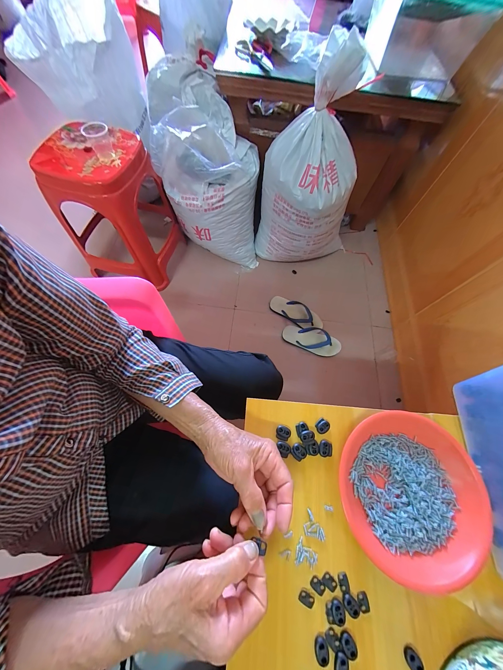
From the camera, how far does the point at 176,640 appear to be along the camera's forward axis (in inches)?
7.42

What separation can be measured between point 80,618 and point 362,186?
135.5 cm

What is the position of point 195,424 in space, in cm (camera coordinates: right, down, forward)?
(-7.5, 11.9, 30.7)

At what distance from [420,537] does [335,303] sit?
2.712 feet

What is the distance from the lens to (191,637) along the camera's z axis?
7.41 inches

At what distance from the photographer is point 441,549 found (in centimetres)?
29.3

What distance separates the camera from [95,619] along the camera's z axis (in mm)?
211

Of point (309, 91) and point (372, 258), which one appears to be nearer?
point (309, 91)

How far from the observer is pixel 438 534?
29.8cm

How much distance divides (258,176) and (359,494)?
0.95m

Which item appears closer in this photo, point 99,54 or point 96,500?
point 96,500

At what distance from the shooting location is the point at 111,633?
0.20 meters

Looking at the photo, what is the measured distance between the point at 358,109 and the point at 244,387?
37.09 inches

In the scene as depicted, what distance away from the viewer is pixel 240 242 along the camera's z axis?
95.5 centimetres

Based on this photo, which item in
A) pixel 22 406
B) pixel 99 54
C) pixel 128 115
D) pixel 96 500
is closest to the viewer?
pixel 22 406

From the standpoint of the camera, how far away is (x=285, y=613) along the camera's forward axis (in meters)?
0.27

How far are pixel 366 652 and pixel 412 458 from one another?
0.22 m

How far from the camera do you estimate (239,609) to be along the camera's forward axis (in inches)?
8.14

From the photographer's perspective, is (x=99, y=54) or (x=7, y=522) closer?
(x=7, y=522)

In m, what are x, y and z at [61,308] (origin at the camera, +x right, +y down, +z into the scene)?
(-0.200, -0.028, 0.242)

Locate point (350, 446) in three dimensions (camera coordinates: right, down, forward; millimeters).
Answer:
(139, 156, 324)

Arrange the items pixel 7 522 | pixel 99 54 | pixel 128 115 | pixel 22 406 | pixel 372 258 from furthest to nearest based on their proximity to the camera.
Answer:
pixel 372 258 > pixel 128 115 > pixel 99 54 > pixel 7 522 > pixel 22 406

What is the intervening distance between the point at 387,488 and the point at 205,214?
874mm
